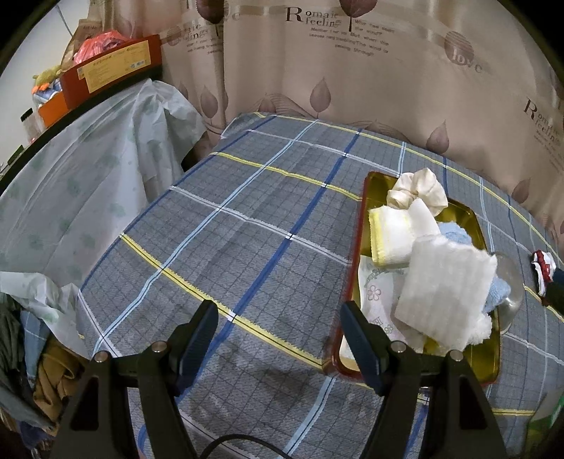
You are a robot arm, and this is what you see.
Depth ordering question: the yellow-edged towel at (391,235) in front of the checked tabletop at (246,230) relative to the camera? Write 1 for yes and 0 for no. 1
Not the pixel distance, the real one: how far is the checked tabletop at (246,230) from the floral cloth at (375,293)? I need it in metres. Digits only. 0.160
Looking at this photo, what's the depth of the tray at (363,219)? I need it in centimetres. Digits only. 20.2
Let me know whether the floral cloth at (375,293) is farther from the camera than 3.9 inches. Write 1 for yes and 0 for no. 1
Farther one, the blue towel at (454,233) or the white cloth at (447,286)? blue towel
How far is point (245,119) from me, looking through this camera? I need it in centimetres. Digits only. 47.5
